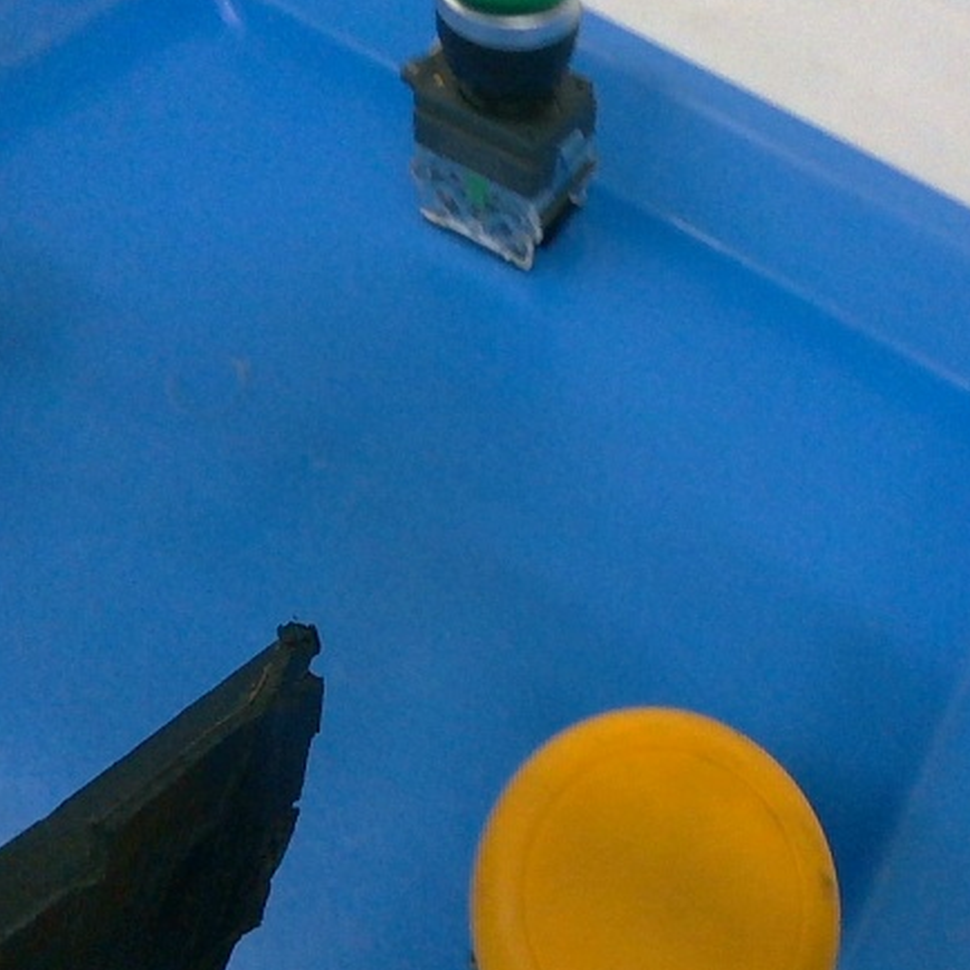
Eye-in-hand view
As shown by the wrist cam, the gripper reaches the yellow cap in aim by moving down.
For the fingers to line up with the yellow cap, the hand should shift 0.3 centimetres to the left.
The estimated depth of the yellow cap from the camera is 9.3 centimetres.
